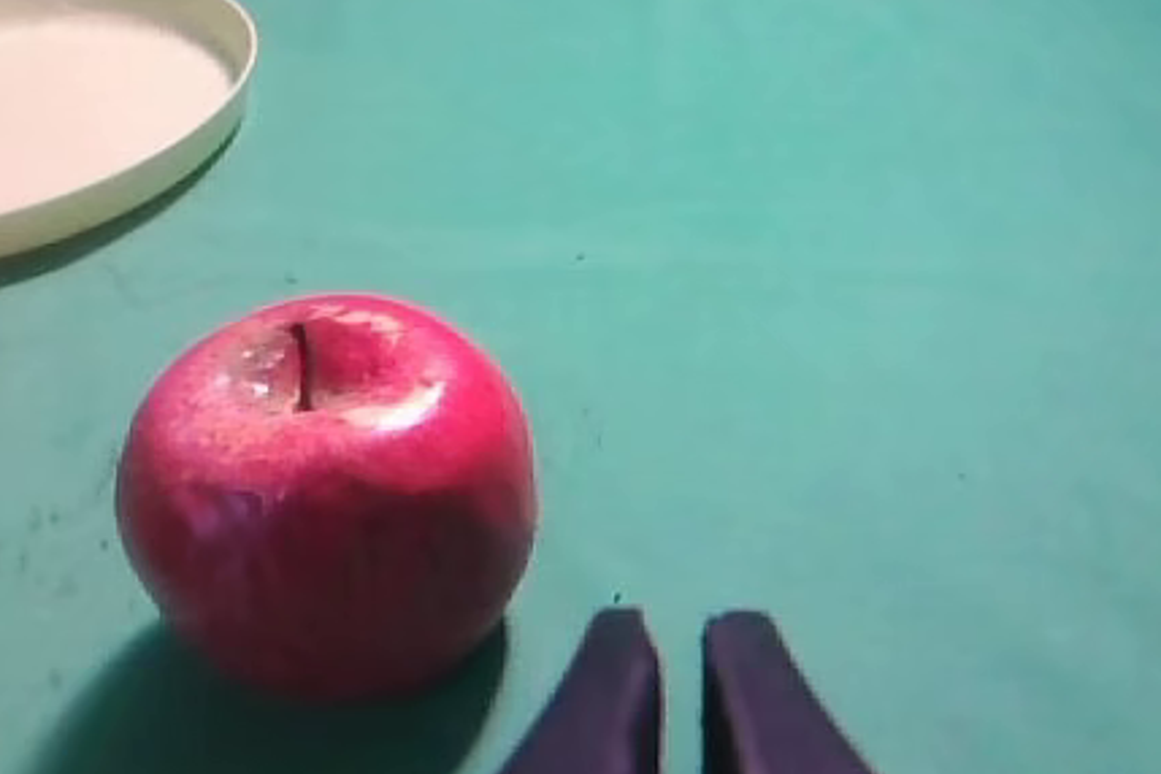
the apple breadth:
74 millimetres
